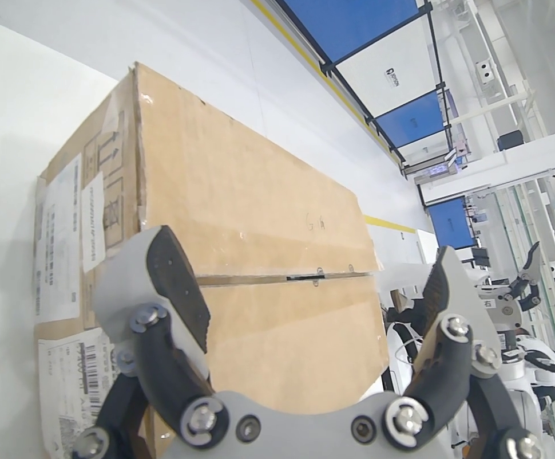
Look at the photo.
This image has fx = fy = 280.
Please verify whether the lens is less than 1000 cm from pixel [469, 107]. -> Yes.
Please tell me the depth of pixel [195, 251] as seen from the camera. -> 13.2 cm.
How far is pixel [516, 108] to pixel [196, 310]? -> 795.6 cm.
